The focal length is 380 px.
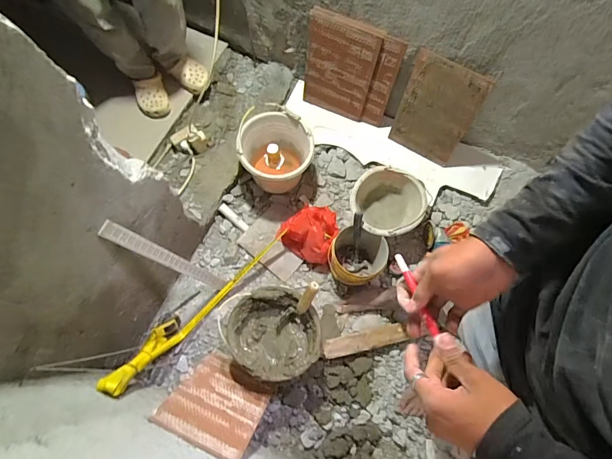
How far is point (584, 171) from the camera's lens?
0.38m

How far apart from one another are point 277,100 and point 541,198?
1237 millimetres

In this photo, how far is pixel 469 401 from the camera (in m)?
0.36

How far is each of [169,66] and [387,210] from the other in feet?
3.11

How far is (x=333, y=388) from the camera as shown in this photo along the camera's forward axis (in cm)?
122.8

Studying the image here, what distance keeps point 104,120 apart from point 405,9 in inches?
40.98

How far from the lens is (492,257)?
0.41 metres

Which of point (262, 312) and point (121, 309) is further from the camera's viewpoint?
point (262, 312)

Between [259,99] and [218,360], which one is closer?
[218,360]

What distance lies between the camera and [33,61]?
21.21 inches

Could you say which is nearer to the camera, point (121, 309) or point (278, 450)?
point (121, 309)

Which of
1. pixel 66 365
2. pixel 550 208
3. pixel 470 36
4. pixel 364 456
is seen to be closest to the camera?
pixel 550 208

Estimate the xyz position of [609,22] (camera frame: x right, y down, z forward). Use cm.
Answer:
(69.5, -47.4, 84.5)

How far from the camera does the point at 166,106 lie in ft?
4.49

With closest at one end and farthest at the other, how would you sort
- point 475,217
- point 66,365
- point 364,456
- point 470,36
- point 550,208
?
point 550,208 → point 66,365 → point 470,36 → point 364,456 → point 475,217

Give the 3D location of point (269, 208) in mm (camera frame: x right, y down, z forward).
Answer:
(-136, -80, 1429)

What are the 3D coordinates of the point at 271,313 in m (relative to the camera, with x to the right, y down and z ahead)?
(-0.107, 0.263, 1.188)

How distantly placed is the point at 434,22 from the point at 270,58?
653mm

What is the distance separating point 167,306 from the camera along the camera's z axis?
1.29 m

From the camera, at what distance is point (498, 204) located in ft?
4.50

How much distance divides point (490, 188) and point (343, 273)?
25.03 inches

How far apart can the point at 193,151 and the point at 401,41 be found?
799mm

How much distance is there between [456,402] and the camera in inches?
14.18
